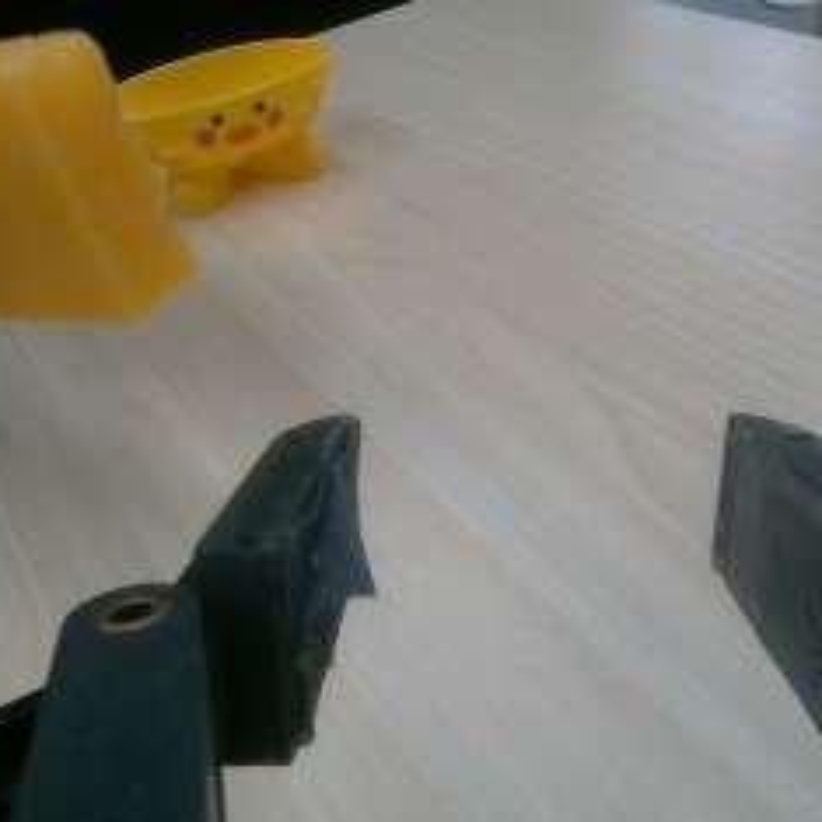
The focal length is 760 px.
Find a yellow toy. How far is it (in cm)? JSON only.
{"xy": [222, 110], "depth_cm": 35.9}
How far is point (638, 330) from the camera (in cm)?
29.4
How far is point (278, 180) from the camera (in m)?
0.410
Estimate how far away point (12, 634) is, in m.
0.225
